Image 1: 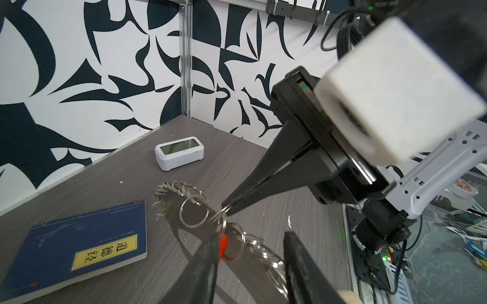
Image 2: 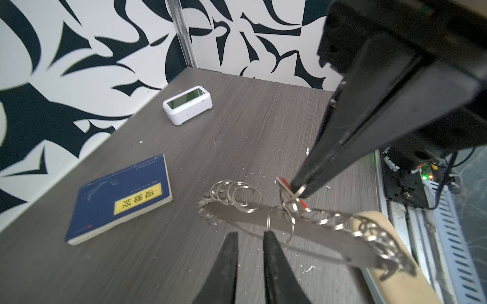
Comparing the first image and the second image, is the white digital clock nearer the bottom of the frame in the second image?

No

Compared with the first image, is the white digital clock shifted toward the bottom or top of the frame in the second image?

Top

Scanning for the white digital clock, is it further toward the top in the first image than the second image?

No

